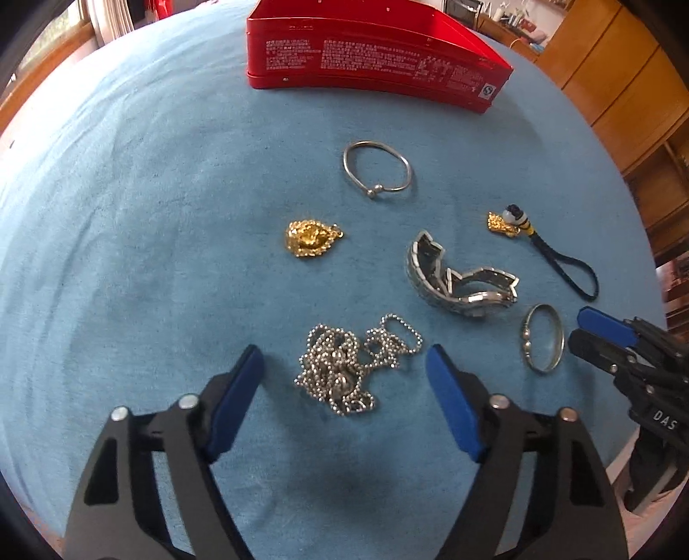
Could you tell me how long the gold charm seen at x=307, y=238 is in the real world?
~0.030 m
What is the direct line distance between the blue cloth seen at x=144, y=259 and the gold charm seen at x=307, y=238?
~0.097 m
